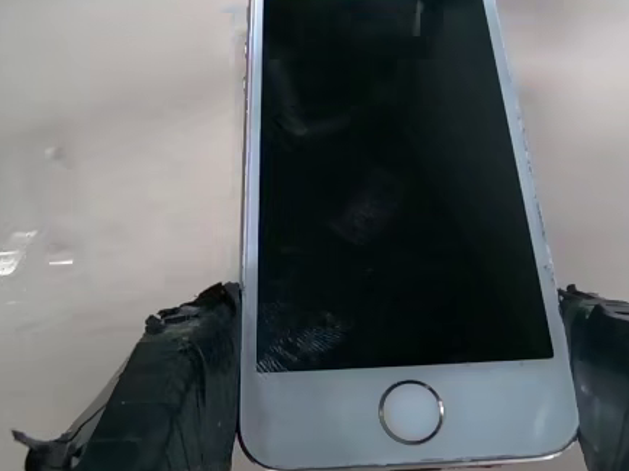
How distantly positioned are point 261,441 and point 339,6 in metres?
0.098

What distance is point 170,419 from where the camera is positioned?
2.46 inches

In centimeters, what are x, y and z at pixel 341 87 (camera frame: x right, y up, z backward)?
(0.6, 3.2, -12.5)

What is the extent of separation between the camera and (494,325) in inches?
3.82

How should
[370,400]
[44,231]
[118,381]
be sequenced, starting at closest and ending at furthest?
1. [118,381]
2. [370,400]
3. [44,231]

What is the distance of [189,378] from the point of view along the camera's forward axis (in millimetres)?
70

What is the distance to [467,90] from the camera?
12.3 cm

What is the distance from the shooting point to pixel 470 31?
0.131m

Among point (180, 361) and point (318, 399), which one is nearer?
point (180, 361)

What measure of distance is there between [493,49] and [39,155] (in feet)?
0.423

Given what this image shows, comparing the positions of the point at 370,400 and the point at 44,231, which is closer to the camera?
the point at 370,400

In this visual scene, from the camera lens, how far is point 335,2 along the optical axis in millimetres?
136

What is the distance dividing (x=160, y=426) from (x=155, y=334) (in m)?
0.023

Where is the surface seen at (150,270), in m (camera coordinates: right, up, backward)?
(-0.044, -0.009, -0.154)

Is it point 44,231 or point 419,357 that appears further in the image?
point 44,231

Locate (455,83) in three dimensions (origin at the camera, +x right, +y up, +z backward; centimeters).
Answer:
(3.1, 3.3, -12.4)

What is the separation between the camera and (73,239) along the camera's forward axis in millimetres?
159

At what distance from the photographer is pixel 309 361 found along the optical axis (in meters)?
0.097

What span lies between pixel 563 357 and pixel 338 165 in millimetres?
55

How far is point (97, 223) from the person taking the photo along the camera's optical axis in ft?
0.528

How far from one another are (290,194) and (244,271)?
1.8 centimetres

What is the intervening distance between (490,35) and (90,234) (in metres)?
0.115

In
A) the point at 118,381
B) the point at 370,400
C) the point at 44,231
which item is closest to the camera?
the point at 118,381
